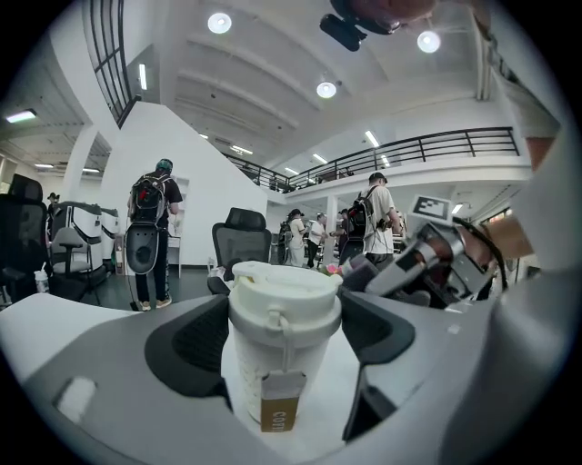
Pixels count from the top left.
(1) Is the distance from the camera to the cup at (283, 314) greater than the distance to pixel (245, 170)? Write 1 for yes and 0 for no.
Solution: 0
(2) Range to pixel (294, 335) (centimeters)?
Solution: About 5.9cm.
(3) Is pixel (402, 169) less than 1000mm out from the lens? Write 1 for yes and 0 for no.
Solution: 0
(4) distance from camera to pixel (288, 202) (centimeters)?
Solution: About 598.7cm.
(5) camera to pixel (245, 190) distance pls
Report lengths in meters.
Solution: About 3.363m.
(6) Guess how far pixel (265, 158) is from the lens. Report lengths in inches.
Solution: About 318.8in.
